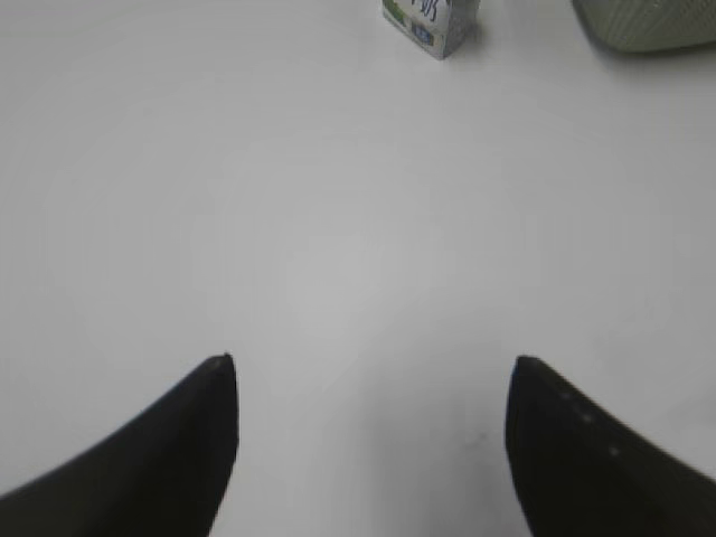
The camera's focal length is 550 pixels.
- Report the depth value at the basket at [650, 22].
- about 14.5 in
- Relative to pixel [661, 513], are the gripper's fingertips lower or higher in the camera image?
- higher
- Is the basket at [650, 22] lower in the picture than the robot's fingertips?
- no
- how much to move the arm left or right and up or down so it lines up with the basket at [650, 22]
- 7.4 in to the right, then 3.4 in up
